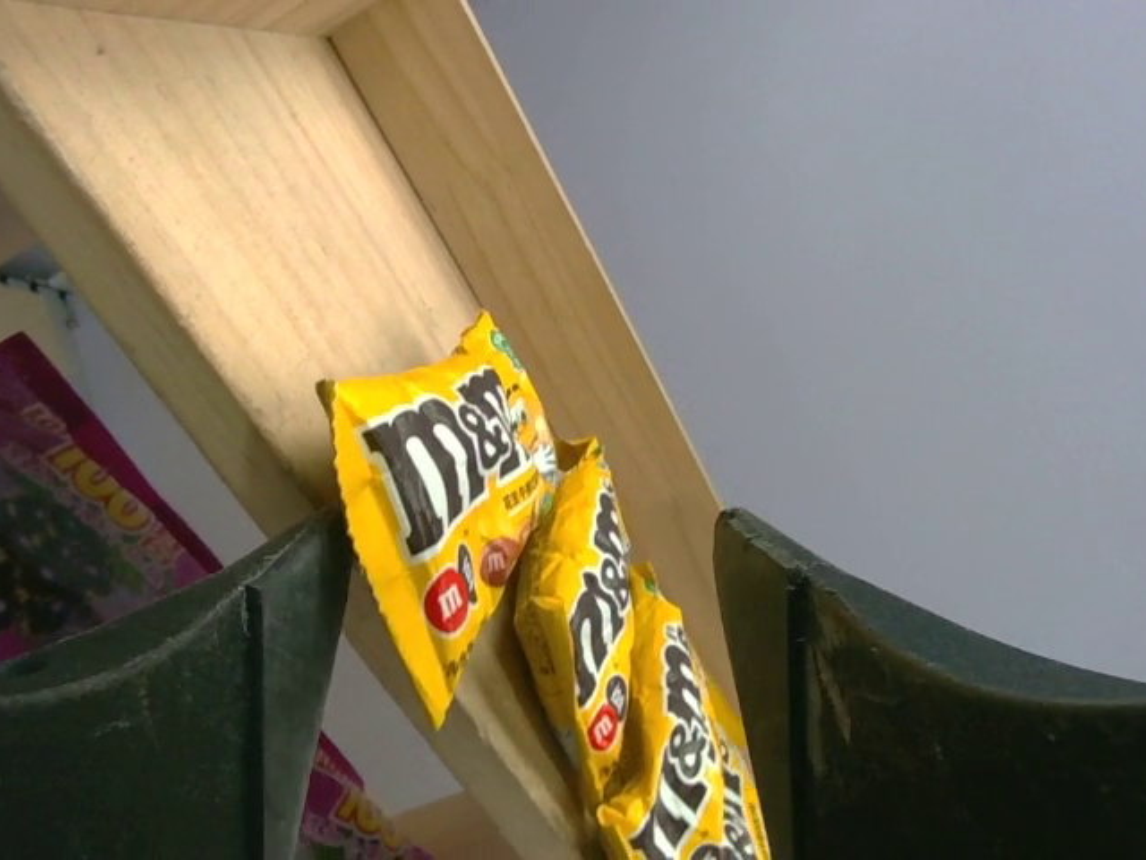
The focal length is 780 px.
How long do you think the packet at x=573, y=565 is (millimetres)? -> Approximately 85 millimeters
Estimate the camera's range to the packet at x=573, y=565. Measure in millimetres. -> Approximately 203 millimeters
